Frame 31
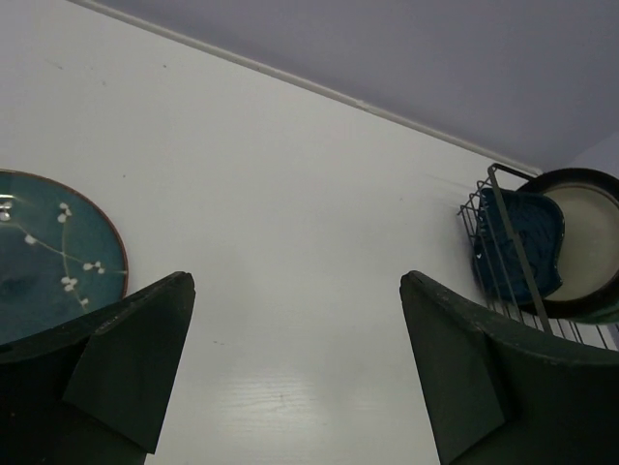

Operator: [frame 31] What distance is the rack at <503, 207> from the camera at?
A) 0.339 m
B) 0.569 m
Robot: B
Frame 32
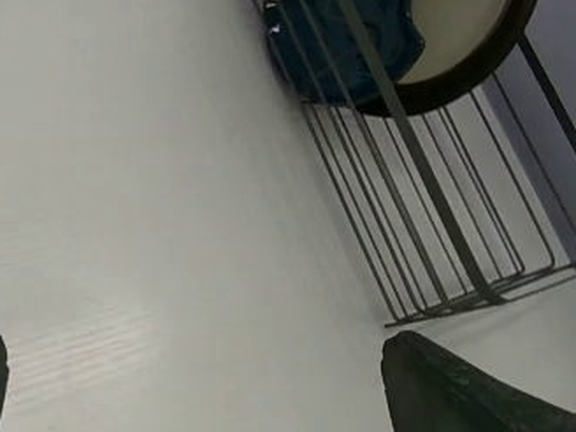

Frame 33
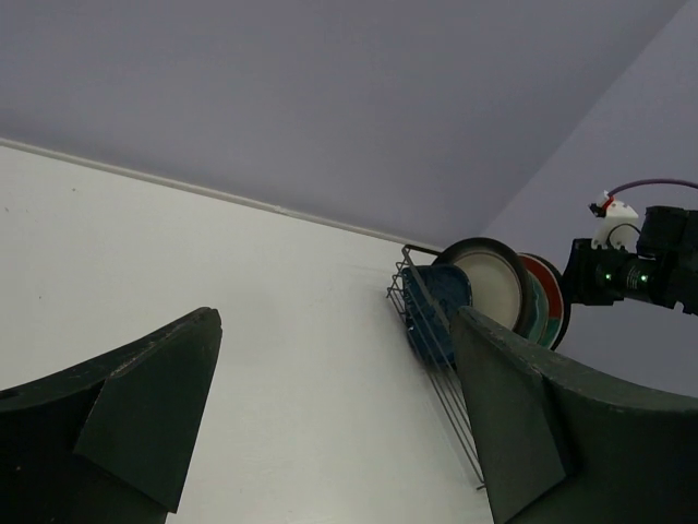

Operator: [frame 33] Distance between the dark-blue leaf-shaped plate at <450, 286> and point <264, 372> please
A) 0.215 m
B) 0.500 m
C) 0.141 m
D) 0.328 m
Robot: D
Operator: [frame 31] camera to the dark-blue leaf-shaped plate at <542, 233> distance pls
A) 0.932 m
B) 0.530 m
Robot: B
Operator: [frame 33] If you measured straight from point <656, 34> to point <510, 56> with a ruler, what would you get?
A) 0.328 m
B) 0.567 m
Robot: A
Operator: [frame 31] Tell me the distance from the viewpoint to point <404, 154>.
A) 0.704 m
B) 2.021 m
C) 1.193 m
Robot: A
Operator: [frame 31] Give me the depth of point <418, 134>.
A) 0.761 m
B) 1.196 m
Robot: A
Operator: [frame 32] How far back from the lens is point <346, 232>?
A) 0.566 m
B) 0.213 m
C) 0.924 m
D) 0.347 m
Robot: A
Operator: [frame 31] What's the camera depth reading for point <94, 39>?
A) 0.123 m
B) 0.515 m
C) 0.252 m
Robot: B
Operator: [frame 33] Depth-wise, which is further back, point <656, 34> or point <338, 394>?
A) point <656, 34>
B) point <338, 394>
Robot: A
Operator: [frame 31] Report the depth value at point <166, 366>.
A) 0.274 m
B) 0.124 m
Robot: B
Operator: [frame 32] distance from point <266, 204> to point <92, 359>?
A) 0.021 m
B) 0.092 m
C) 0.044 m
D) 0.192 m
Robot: D
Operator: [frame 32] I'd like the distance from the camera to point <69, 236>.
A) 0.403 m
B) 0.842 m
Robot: A
